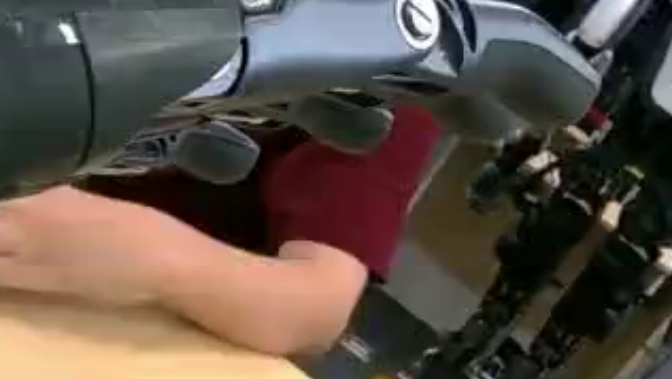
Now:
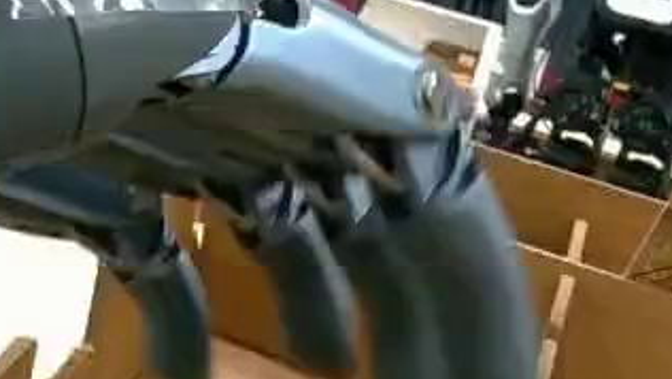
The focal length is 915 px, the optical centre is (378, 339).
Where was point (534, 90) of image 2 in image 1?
[554, 142]
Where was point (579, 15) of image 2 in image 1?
[621, 90]
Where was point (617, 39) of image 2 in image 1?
[648, 122]
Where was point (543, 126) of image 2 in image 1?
[552, 177]
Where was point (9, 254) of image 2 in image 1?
out of view
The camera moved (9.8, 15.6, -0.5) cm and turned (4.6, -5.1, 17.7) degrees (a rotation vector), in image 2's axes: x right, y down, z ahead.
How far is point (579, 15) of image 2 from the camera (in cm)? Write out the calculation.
Match in image 1: (621, 90)
Lens distortion: small
Without the rotation = (621, 90) rotated by (-4.6, 5.1, -17.7) degrees = (626, 87)
Shift in y = 87 − 15 = 72 px
Pixels from centre = 87 − 339 = -252 px
Depth = (focal length × move down − pixels from centre × move ahead) ÷ shift = (915 × 15.6 − (-252) × (-0.5)) ÷ 72 = (14274 − 126) ÷ 72 = 14148 ÷ 72 = 196.5 cm
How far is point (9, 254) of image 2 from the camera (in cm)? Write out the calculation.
Match in image 1: out of view, so can't triangulate
Depth ≈ 46.8 cm
